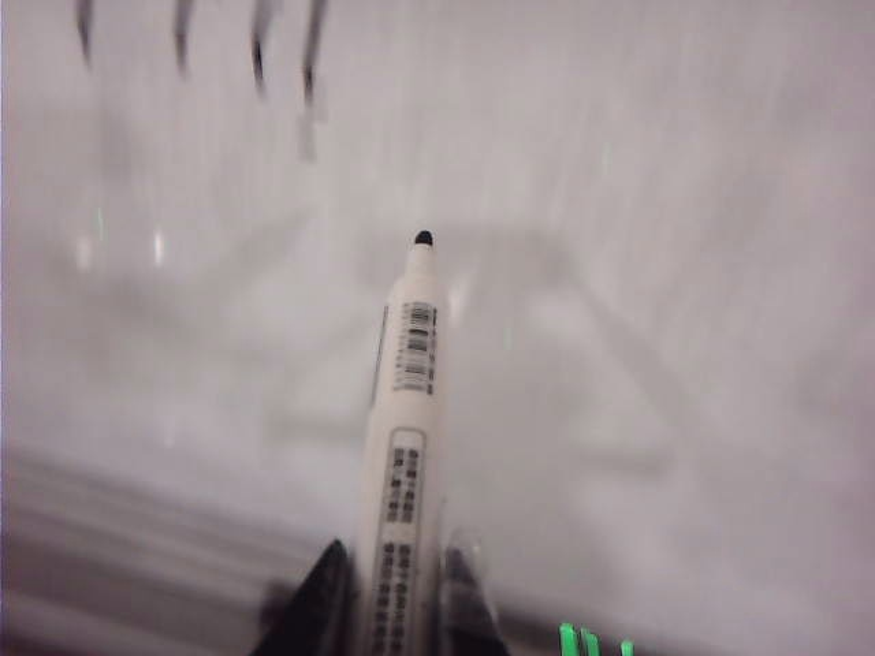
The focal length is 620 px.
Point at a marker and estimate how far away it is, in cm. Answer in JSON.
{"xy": [397, 552], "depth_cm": 9.2}
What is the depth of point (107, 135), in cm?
23.7
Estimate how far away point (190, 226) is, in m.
0.253
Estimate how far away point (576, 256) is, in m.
0.230
